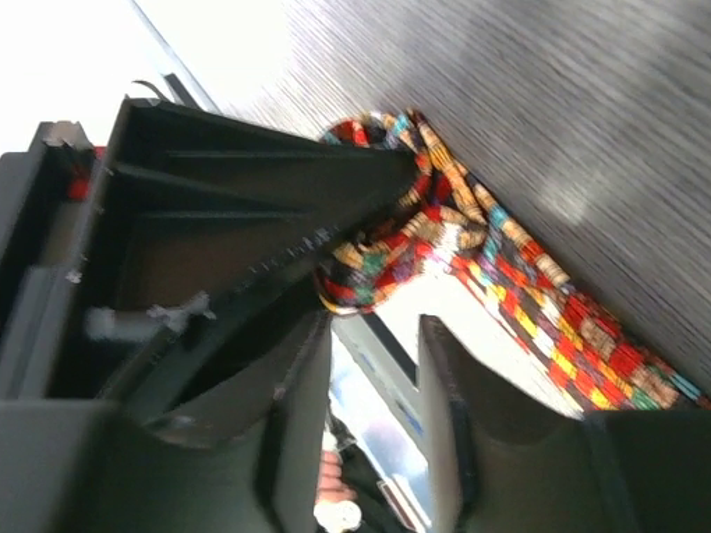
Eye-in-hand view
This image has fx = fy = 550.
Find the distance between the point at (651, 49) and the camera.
7.8 centimeters
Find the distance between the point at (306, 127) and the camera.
25.2 centimeters
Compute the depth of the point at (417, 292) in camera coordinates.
23.7 centimeters
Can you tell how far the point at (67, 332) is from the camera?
10.4 centimeters
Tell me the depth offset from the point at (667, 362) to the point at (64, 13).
53.2 centimeters
